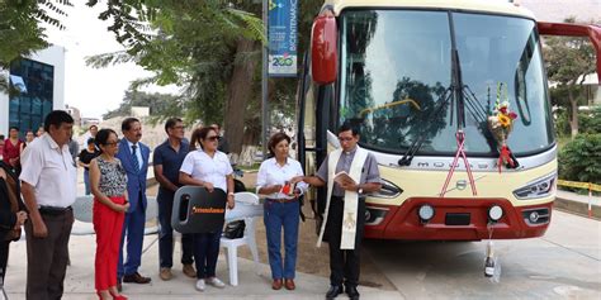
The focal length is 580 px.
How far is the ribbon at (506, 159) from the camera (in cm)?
569.9
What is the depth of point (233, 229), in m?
6.305
